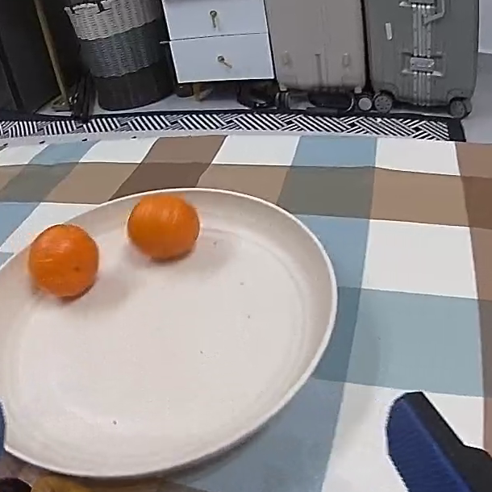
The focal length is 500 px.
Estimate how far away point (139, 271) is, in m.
0.296
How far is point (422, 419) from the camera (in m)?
0.091
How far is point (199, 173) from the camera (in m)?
0.384
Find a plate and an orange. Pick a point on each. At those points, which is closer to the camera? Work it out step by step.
Plate: pixel (139, 377), depth ≈ 23.5 cm
Orange: pixel (161, 224), depth ≈ 28.1 cm
Comparison: 23.5 < 28.1
Closer: plate
